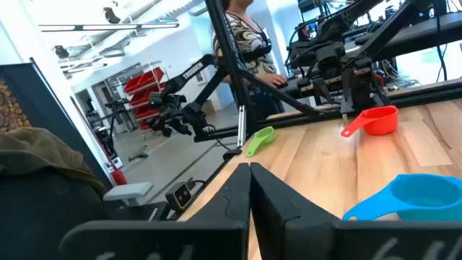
Operator: How far in front of the end effector tip, along its axis, is the blue measuring cup at pixel 421,196? [metres] Format: JSON
Robot: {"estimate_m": 0.161}
Operator: Check: the blue measuring cup at pixel 421,196 lies to the left of the end effector? Format: JSON
Robot: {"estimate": false}
